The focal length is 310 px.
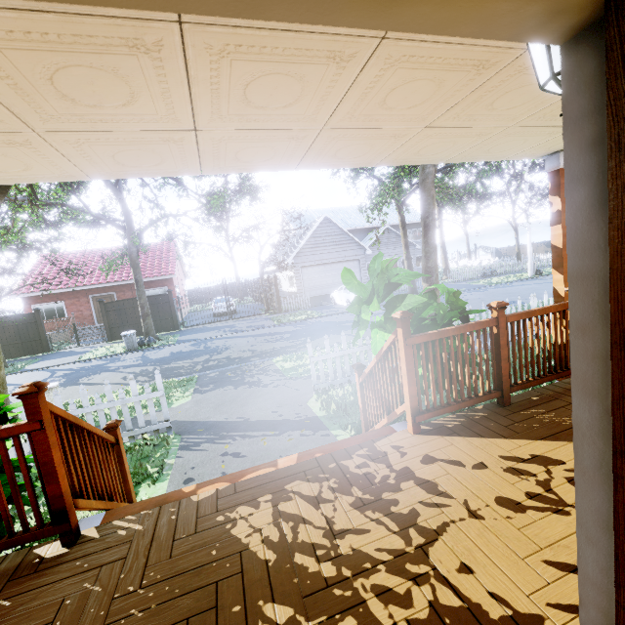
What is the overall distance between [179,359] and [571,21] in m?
13.1

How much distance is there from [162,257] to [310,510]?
27655 millimetres

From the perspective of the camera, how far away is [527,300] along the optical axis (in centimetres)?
1437

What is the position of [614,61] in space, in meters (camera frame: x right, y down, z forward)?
(0.61, -0.50, 0.63)

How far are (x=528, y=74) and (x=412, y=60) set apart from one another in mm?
1008

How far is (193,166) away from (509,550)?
373 cm

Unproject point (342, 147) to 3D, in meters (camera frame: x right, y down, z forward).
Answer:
(0.29, -1.62, 3.07)

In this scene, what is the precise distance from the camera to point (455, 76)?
2098mm

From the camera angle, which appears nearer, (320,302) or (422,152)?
(422,152)

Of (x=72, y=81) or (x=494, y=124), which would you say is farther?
(x=494, y=124)

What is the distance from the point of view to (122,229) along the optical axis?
16.7 meters

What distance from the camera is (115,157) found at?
258 centimetres

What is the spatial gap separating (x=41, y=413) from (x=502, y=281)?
25.7 m

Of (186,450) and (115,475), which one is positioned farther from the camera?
(186,450)

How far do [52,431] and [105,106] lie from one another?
2.15 metres

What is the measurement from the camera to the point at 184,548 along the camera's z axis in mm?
2033

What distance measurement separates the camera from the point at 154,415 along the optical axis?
554 cm

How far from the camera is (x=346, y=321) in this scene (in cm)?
1537

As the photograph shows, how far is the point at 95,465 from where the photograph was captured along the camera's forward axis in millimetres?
2779

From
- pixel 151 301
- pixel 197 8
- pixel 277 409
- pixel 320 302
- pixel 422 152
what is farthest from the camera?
pixel 320 302

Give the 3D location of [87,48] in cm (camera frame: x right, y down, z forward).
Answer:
(-103, -121, 144)

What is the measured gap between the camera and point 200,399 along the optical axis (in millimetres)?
7188

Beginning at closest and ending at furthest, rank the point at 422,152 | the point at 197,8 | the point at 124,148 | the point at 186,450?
1. the point at 197,8
2. the point at 124,148
3. the point at 422,152
4. the point at 186,450
